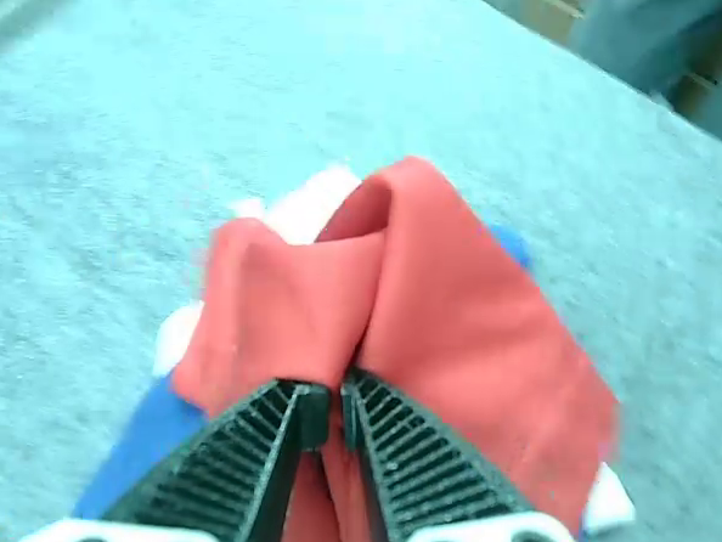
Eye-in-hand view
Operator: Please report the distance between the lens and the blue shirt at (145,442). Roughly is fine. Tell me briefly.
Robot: 22 cm, roughly.
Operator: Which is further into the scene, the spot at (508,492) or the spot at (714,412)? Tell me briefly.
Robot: Probably the spot at (714,412).
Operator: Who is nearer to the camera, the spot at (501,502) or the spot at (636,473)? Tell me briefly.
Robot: The closer one is the spot at (501,502).
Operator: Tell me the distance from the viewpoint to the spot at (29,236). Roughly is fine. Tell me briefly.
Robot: It's 28 cm away.
